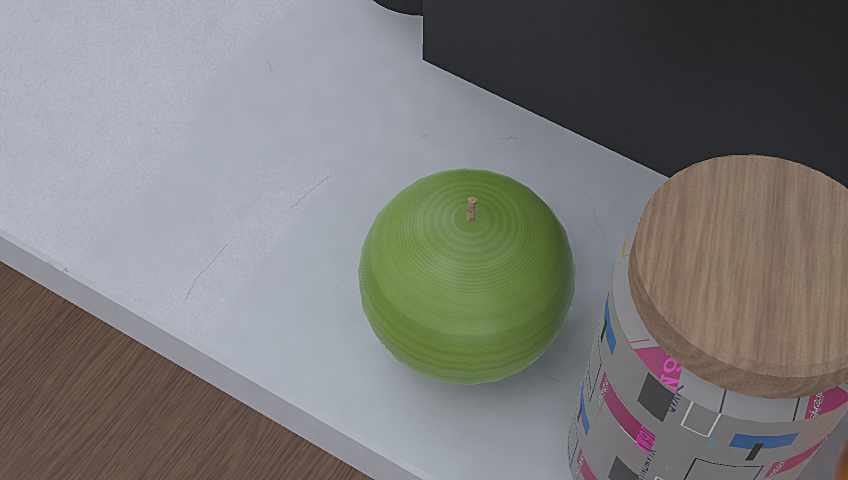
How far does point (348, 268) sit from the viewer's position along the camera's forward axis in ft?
1.350

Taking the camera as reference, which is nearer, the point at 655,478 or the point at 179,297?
the point at 655,478

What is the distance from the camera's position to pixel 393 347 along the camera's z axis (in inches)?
14.01

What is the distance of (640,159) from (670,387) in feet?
0.612

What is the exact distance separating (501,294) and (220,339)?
0.114 metres

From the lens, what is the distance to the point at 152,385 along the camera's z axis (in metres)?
1.376

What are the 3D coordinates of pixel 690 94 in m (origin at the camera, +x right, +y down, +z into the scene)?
(0.096, -0.052, 0.397)

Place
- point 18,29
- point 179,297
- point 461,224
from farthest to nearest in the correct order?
point 18,29, point 179,297, point 461,224

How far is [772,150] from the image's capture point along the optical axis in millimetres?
394

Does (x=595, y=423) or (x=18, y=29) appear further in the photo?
(x=18, y=29)

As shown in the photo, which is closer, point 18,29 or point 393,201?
point 393,201

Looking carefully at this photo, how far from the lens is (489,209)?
13.60 inches

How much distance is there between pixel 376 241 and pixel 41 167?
6.40 inches

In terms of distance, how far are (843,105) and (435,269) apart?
14.6cm

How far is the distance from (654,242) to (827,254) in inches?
1.62

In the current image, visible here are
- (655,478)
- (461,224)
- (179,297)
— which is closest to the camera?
(655,478)

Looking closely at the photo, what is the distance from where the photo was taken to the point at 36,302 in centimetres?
144.2

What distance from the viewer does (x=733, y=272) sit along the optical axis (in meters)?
0.261

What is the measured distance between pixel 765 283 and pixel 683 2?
0.141 meters

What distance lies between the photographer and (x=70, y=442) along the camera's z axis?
1.333 metres

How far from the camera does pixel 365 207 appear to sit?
0.427 metres

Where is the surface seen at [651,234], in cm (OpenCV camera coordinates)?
(5.5, -0.1, 26.7)

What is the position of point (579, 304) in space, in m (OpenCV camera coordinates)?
(0.057, 0.024, 0.404)
